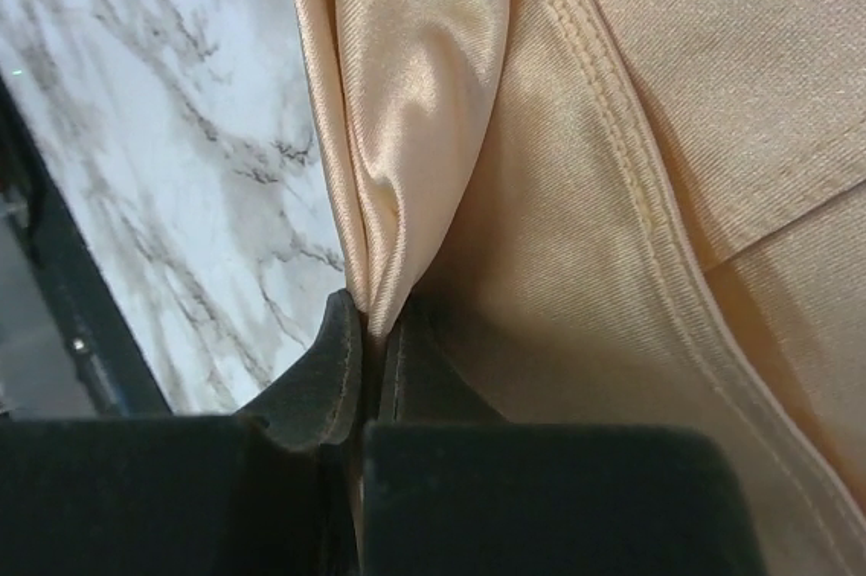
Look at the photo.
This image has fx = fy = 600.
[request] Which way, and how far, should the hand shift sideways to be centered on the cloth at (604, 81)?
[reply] Best guess: 3.9 cm to the right.
